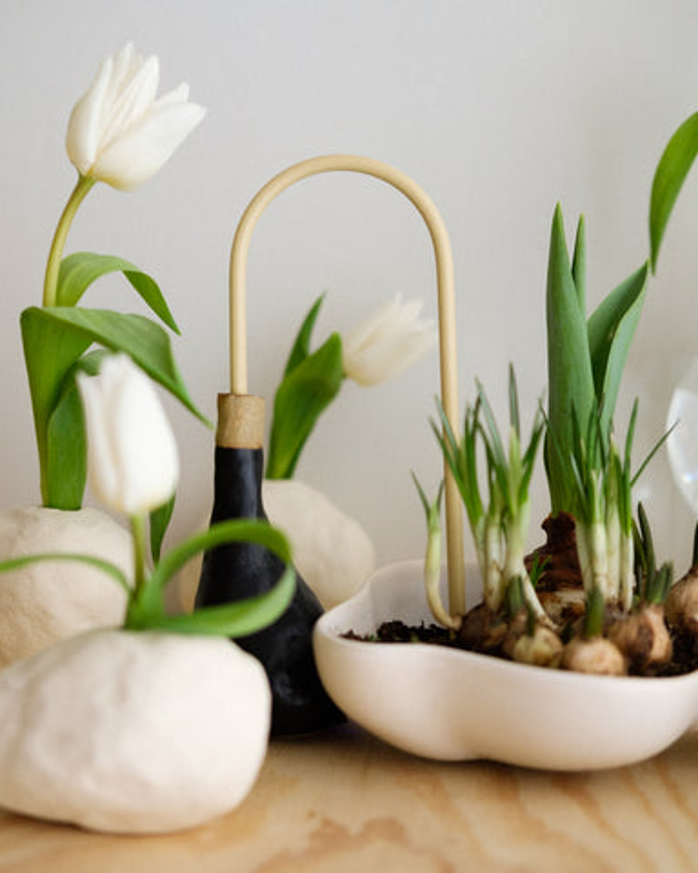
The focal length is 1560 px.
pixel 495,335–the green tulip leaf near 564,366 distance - 0.17m.
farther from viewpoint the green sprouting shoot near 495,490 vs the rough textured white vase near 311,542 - The rough textured white vase.
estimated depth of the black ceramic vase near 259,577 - 0.73m.
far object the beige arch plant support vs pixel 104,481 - The beige arch plant support.
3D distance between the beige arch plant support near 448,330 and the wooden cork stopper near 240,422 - 0.12m.
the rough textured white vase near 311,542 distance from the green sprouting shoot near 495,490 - 0.18m.
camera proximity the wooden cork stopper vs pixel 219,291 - The wooden cork stopper.
